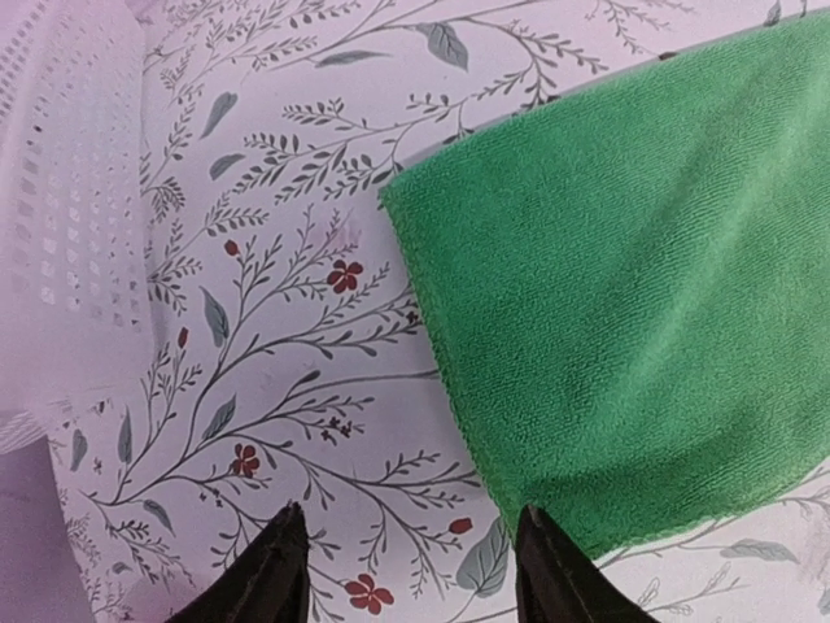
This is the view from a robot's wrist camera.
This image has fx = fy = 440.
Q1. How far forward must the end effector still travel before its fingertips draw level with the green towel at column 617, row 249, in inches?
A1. 2.5 inches

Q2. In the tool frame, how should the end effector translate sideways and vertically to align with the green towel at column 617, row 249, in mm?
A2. Right by 66 millimeters, up by 47 millimeters

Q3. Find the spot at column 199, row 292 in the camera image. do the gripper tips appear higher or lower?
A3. Lower

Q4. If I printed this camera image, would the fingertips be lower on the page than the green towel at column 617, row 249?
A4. Yes

